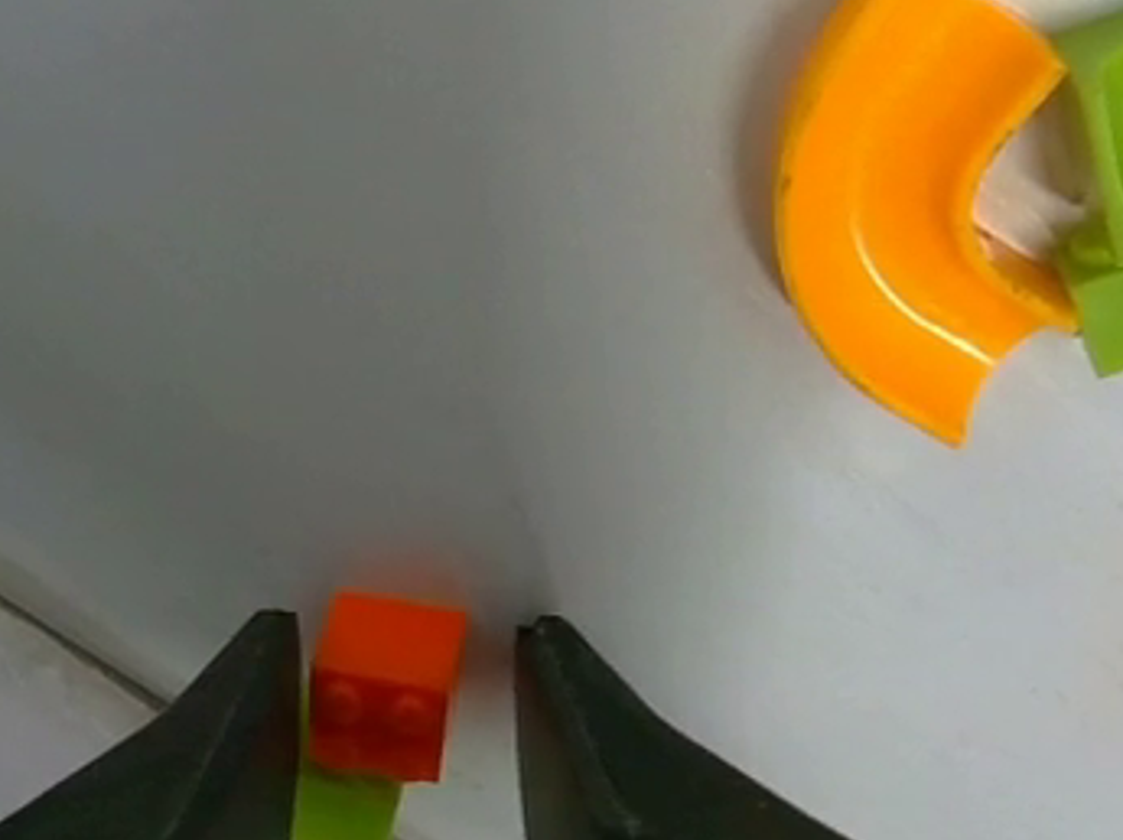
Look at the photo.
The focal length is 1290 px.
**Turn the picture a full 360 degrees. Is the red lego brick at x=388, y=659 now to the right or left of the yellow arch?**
left

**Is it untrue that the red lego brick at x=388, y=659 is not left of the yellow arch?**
yes

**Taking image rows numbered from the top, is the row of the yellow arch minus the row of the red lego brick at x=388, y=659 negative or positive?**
negative

